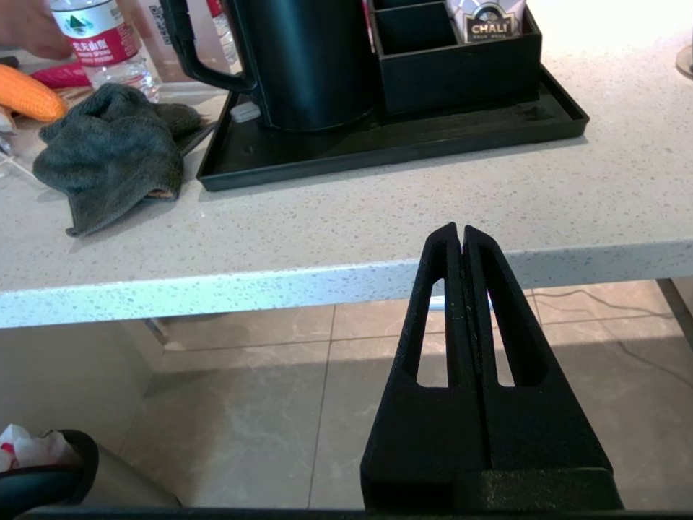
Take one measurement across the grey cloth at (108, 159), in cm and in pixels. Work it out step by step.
Actual size: about 14.9 cm
Opposite edges: (57, 189), (195, 110)
Size in the image = sqrt((195 - 57)^2 + (189 - 110)^2) = 159 px
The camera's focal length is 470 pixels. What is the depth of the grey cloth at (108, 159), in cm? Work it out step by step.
Depth = focal length * actual size / size in the image = 470 * 14.9 / 159 = 44.0 cm
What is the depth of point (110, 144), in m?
0.443
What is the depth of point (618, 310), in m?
1.320
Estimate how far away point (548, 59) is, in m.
0.566
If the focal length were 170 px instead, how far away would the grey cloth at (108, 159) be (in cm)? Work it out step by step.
Depth = focal length * actual size / size in the image = 170 * 14.9 / 159 = 15.9 cm
